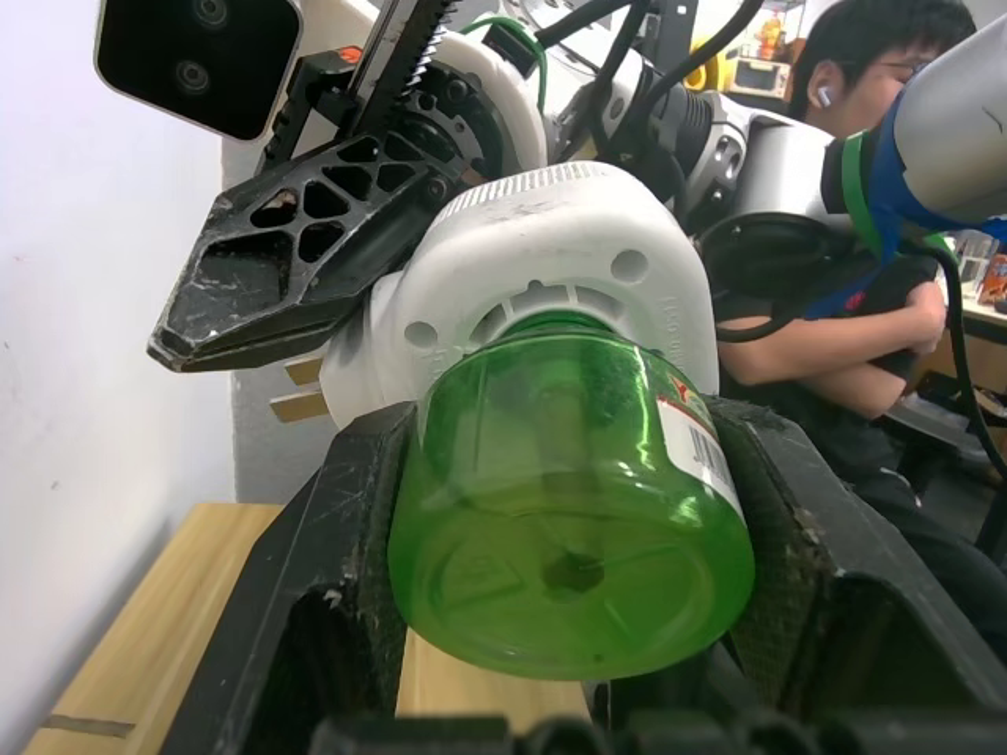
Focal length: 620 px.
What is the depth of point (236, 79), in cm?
13.5
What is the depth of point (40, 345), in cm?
32.2
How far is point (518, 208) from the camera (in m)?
0.10
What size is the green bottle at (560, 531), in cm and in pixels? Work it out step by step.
Actual size ~ 4.6 cm
Opposite edges: (500, 341), (606, 677)
Apparent size = sqrt((606 - 500)**2 + (677 - 341)**2) = 352 px
